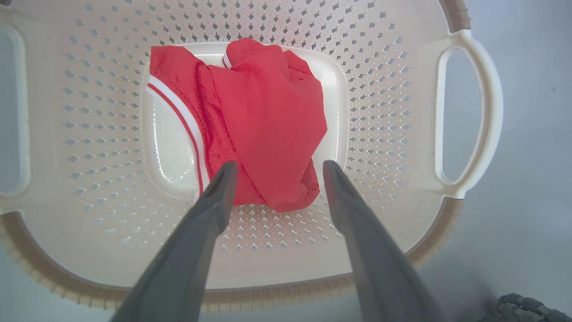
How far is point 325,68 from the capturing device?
28.7 cm

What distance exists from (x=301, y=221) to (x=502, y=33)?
43.5cm

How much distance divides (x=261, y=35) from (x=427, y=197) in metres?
0.231

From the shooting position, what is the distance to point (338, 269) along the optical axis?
15.3 centimetres

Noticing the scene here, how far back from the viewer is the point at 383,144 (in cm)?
23.6

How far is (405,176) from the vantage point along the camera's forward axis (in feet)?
0.668

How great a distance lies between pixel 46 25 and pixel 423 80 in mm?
282

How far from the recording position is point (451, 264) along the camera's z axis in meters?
0.351

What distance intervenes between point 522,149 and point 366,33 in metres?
0.363

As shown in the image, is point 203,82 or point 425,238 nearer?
point 425,238

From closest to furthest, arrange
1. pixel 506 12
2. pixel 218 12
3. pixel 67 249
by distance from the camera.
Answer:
pixel 67 249
pixel 218 12
pixel 506 12

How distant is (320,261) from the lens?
164 mm

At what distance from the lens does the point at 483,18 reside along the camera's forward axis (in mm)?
321

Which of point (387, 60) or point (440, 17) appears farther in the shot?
point (387, 60)

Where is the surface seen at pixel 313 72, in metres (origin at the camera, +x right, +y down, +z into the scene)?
(0.039, -0.110, 0.289)

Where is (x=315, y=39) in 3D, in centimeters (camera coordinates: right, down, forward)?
(3.5, -13.1, 24.6)

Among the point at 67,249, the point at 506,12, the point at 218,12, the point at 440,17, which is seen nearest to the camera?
the point at 67,249

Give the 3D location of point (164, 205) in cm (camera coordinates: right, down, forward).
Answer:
(-12.7, 5.3, 23.2)

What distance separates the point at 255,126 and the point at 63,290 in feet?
0.535

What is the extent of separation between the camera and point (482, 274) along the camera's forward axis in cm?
36.0

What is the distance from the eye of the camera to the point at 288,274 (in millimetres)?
147

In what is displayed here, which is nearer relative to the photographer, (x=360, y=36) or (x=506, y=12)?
(x=360, y=36)

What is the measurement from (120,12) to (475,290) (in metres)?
0.615
